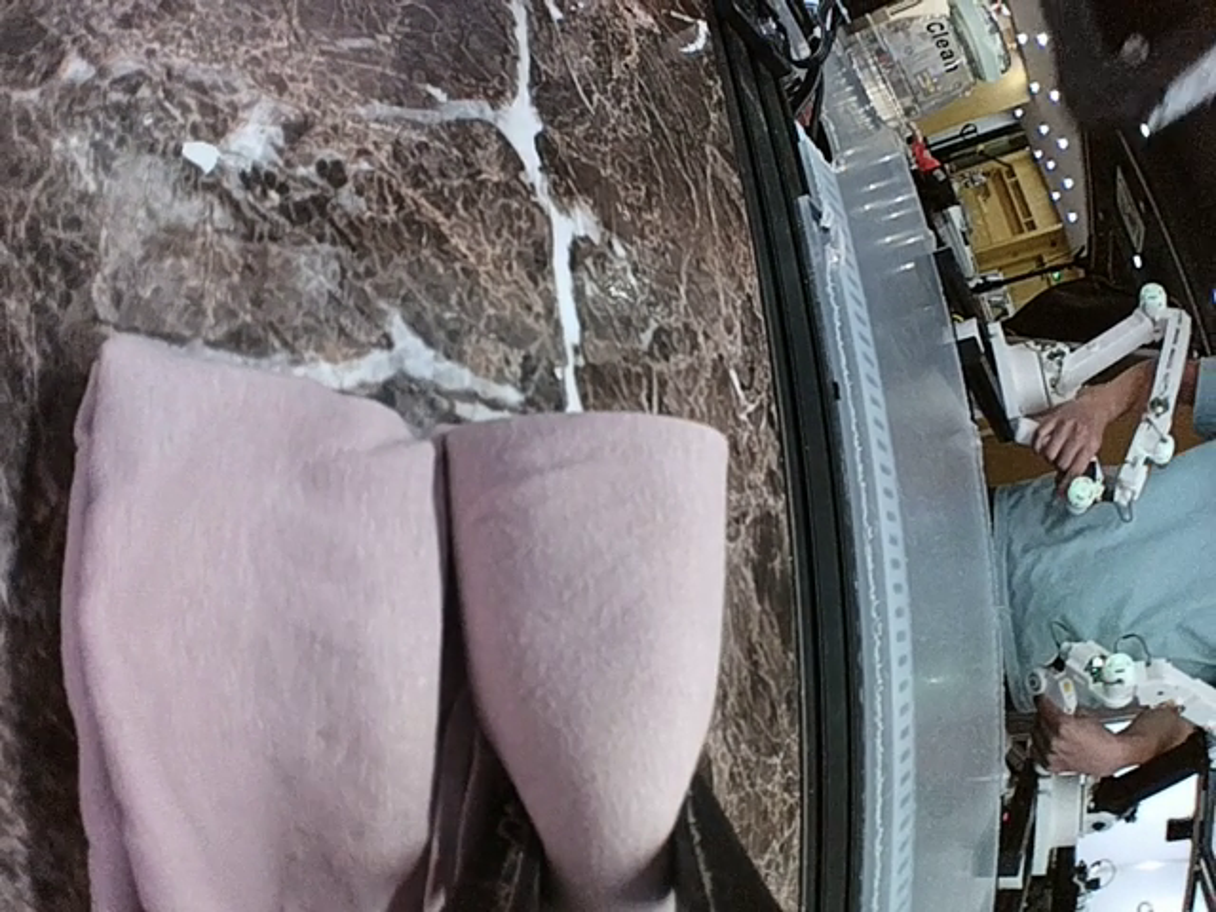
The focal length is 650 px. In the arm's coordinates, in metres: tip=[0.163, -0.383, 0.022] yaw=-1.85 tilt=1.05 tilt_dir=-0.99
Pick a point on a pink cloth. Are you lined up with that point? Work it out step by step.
Pink cloth: at (259, 580)
Spot straight below the gripper: (540, 790)
Offset right in the picture ≈ -0.055 m
Offset up in the picture ≈ 0.031 m
Picture right, in the arm's axes = (cos(yaw), sin(yaw)) = (cos(-1.85), sin(-1.85)) = (-0.276, -0.961)
Picture up, in the arm's axes = (-sin(yaw), cos(yaw)) = (0.961, -0.276)
Move = offset right × picture right + offset up × picture up = -0.055 × (-0.276, -0.961) + 0.031 × (0.961, -0.276) = (0.045, 0.044) m
Target = tip + move = (0.163, -0.383) + (0.045, 0.044) = (0.208, -0.339) m
Distance to move = √(0.045² + 0.044²) = 0.063 m
Lined up (within 0.02 m)? 0.063 ≥ 0.02, so no
